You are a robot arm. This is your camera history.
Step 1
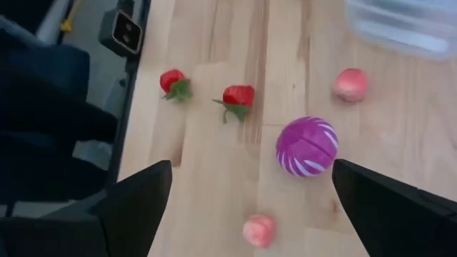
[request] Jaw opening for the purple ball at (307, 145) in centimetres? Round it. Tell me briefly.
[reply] Maybe 5 cm.
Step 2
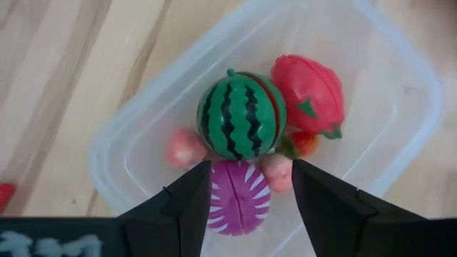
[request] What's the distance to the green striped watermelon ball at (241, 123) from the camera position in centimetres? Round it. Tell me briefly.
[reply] It's about 14 cm away.
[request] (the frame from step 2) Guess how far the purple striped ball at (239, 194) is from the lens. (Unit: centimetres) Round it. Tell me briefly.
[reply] Maybe 15 cm.
